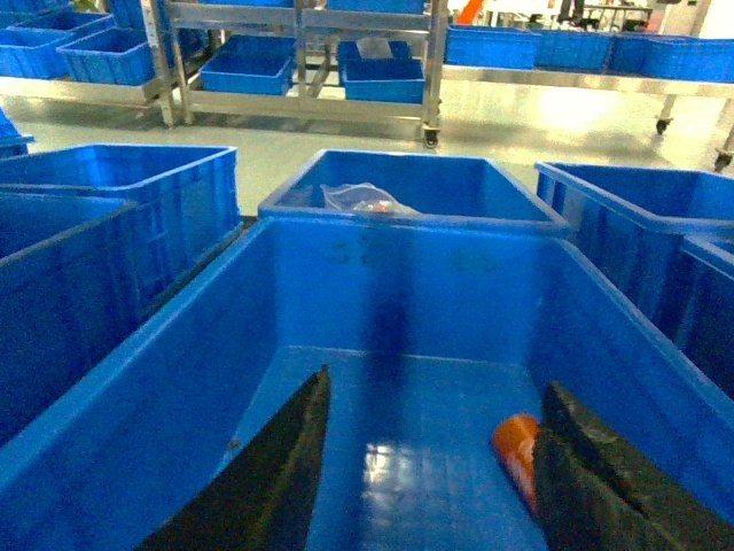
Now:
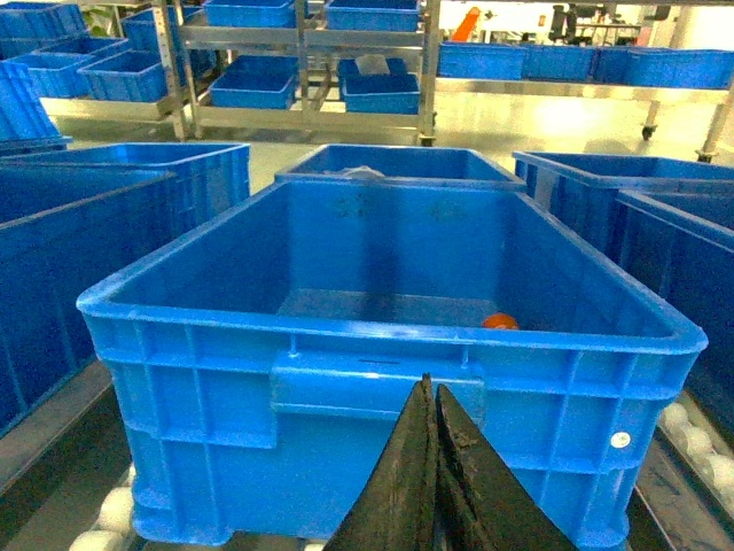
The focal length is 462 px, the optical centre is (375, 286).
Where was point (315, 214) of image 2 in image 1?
[309, 259]
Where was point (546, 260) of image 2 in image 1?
[615, 360]
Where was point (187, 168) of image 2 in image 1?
[155, 189]
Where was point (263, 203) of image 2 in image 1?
[241, 260]
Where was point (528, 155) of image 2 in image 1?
[555, 170]
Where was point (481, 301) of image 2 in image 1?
[509, 365]
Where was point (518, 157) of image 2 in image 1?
[543, 170]
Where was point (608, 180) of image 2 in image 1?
[669, 224]
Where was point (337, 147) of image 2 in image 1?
[336, 153]
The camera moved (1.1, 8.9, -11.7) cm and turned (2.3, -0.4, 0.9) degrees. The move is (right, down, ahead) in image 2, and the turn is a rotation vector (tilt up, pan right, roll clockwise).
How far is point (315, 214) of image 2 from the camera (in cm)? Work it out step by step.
In image 1: (309, 259)
Lens distortion: small
Without the rotation = (309, 259) rotated by (-2.3, 0.4, -0.9) degrees = (312, 279)
Shift in y = 279 - 214 = 65 px
Pixels from centre = 279 - 286 = -7 px
Depth = (focal length * move down - pixels from centre * move ahead) / shift = (462 * 8.9 - (-7) * (-11.7)) / 65 = (4111.8 - 81.9) / 65 = 4029.9 / 65 = 62.0 cm
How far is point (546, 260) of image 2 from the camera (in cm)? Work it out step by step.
In image 1: (615, 360)
Lens distortion: small
Without the rotation = (615, 360) rotated by (-2.3, 0.4, -0.9) degrees = (622, 376)
Shift in y = 376 - 260 = 116 px
Pixels from centre = 376 - 286 = 90 px
Depth = (focal length * move down - pixels from centre * move ahead) / shift = (462 * 8.9 - 90 * (-11.7)) / 116 = (4111.8 - (-1053)) / 116 = 5164.8 / 116 = 44.5 cm
